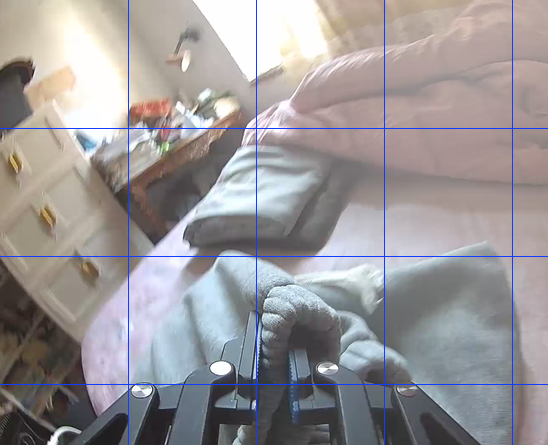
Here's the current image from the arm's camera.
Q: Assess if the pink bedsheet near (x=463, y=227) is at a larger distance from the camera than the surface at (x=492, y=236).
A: Yes
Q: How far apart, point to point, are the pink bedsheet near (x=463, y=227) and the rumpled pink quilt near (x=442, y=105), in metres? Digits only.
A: 0.171
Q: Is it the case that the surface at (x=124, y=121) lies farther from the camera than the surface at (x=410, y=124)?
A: Yes
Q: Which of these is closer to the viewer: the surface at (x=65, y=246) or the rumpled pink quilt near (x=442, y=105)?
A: rumpled pink quilt near (x=442, y=105)
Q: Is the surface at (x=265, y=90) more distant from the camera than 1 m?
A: Yes
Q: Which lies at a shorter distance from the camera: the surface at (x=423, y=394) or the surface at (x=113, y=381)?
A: surface at (x=423, y=394)
